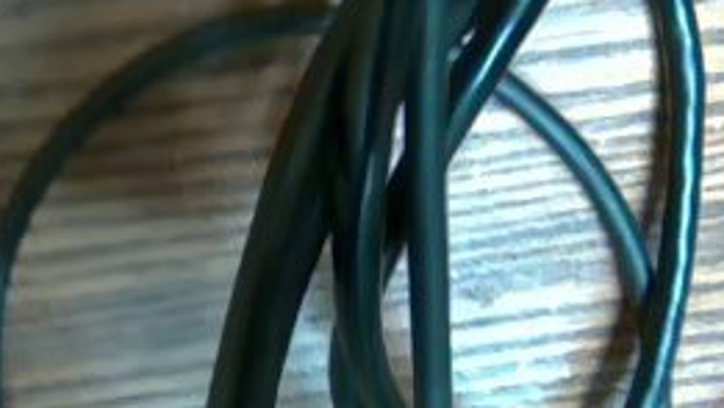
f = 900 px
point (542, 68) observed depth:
128 millimetres
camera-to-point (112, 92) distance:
121 millimetres
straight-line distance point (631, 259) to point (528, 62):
33 millimetres
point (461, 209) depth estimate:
133 millimetres
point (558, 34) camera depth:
127 millimetres
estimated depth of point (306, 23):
121 millimetres
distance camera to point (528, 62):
128 millimetres
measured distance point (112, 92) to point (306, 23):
28 millimetres
